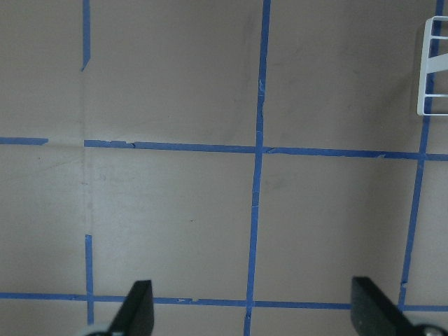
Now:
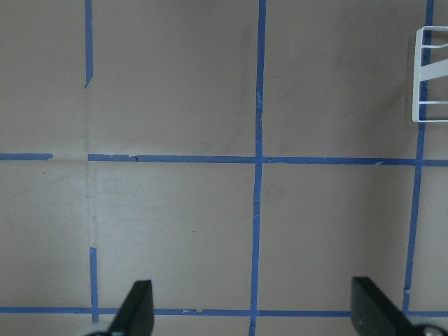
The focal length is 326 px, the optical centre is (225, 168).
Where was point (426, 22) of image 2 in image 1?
[436, 12]
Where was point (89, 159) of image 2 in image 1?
[85, 145]
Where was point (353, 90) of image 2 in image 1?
[358, 81]
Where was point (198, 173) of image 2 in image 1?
[197, 162]
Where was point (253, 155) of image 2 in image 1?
[254, 144]
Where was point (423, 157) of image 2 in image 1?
[427, 151]
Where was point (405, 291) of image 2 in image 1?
[402, 285]
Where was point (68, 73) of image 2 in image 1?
[64, 55]
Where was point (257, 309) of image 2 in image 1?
[254, 299]
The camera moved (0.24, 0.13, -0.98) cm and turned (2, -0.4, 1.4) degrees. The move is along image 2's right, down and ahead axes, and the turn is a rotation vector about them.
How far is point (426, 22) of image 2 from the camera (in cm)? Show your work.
In image 1: (436, 12)
Lens distortion: small
Corrected for the turn = (436, 12) rotated by (-2, 0.4, -1.4) degrees = (432, 20)
Shift in x = 432 - 426 = 6 px, too small to triangulate
Estimated depth ~ 45.9 cm
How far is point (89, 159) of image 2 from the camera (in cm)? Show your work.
In image 1: (85, 145)
Lens distortion: small
Corrected for the turn = (85, 145) rotated by (-2, 0.4, -1.4) degrees = (88, 160)
Shift in x = 88 - 89 = -1 px, too small to triangulate
Estimated depth ~ 47.9 cm
